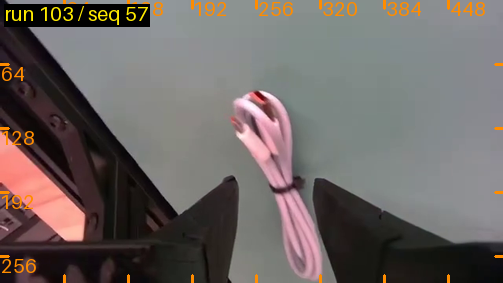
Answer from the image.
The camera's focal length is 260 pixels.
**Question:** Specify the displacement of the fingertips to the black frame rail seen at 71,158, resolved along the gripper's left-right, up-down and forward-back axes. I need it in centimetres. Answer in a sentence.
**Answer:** Move the gripper 10.7 centimetres to the left, 0.2 centimetres up and 2.7 centimetres forward.

